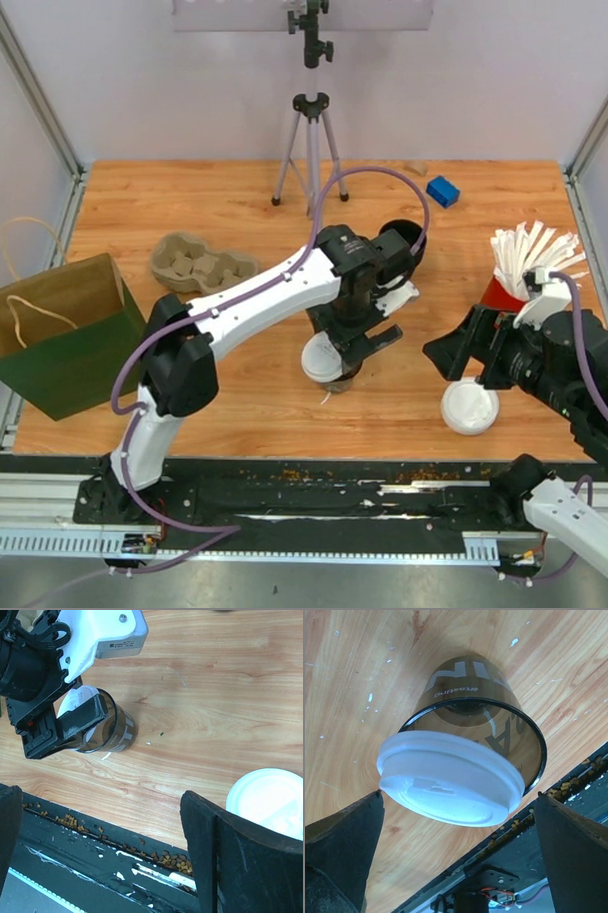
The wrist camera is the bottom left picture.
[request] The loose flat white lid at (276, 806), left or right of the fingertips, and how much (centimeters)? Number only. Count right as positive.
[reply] +18.3
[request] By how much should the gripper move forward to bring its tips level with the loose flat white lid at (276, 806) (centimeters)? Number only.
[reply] 6.6
